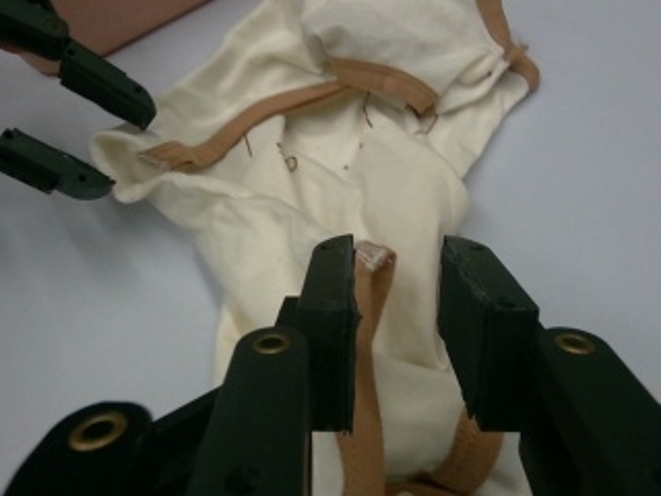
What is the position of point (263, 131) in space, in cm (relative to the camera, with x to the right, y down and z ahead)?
(-3.3, -5.8, 22.5)

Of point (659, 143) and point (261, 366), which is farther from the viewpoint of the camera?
point (659, 143)

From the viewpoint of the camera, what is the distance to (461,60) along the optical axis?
21.7 cm

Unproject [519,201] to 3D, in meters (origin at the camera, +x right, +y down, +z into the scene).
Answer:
(0.083, -0.020, 0.192)

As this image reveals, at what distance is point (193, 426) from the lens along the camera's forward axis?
0.06 m

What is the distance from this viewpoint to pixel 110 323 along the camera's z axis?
0.20 meters

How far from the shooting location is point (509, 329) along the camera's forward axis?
0.235 ft

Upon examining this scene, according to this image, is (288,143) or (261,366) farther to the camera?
(288,143)

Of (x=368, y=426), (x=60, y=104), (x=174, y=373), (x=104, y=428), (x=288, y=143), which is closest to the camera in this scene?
(x=104, y=428)

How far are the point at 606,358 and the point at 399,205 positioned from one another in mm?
116

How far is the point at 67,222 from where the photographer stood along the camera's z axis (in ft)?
0.78

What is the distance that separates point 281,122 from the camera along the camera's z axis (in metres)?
0.22

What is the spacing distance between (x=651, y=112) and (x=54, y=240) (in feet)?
0.98

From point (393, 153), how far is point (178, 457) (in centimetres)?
15.4

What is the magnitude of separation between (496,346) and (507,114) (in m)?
0.18

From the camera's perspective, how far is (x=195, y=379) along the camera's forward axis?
178 millimetres

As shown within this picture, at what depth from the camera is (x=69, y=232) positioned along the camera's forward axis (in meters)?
0.23
